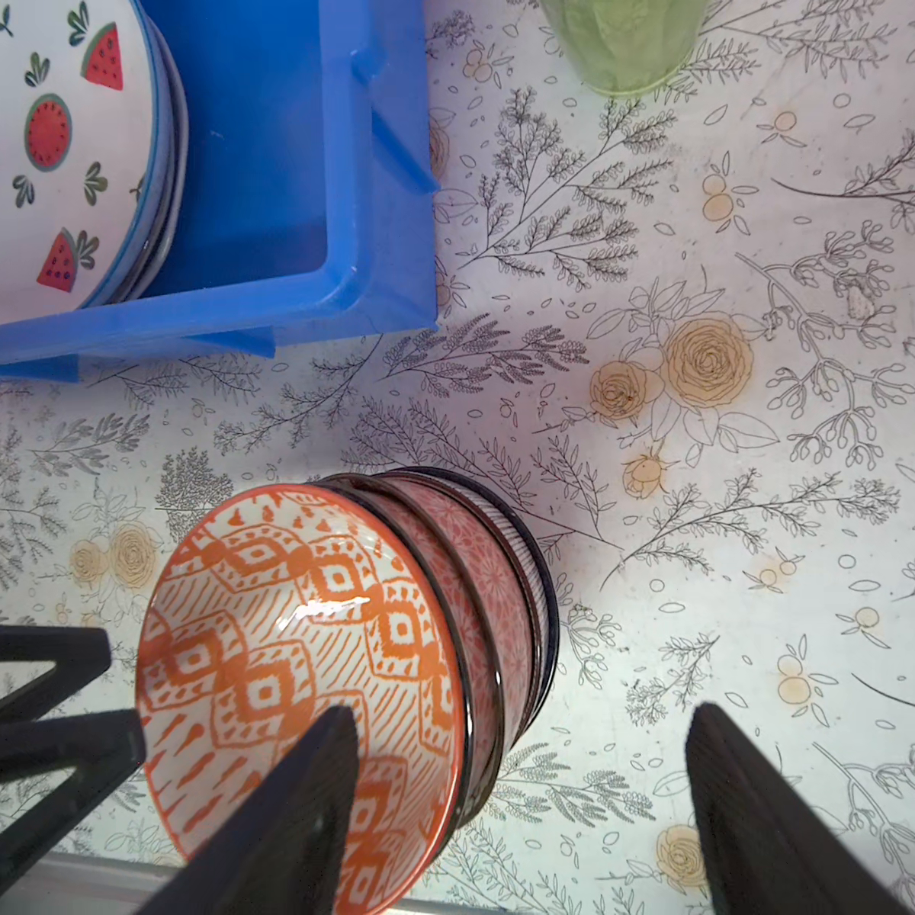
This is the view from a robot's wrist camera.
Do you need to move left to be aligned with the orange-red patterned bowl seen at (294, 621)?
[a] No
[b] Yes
b
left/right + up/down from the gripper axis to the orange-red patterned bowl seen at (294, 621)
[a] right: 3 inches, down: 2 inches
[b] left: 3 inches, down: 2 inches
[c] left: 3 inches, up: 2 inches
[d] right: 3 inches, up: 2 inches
b
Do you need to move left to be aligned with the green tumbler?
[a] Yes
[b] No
b
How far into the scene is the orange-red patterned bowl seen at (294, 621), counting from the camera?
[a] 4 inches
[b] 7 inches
b
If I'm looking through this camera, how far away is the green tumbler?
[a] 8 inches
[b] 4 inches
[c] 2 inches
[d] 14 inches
a
